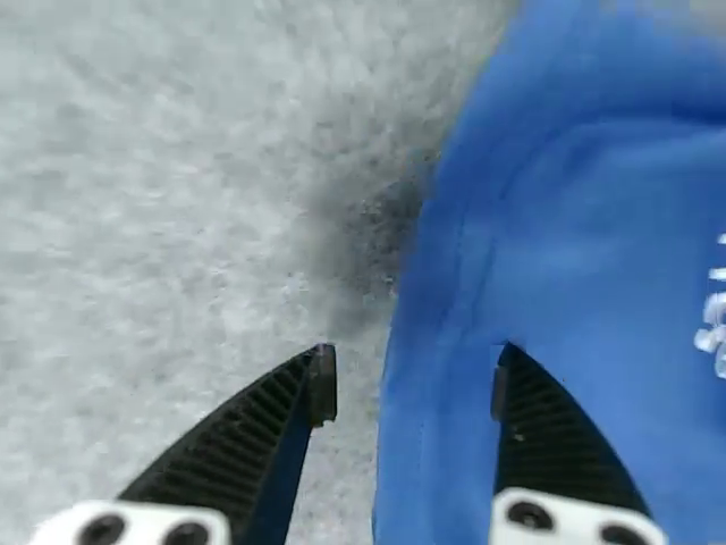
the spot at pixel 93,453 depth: 0.147 metres
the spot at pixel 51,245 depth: 0.107 metres
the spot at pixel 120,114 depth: 0.094 metres
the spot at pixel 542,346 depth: 0.131 metres
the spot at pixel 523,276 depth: 0.121 metres
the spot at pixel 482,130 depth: 0.099 metres
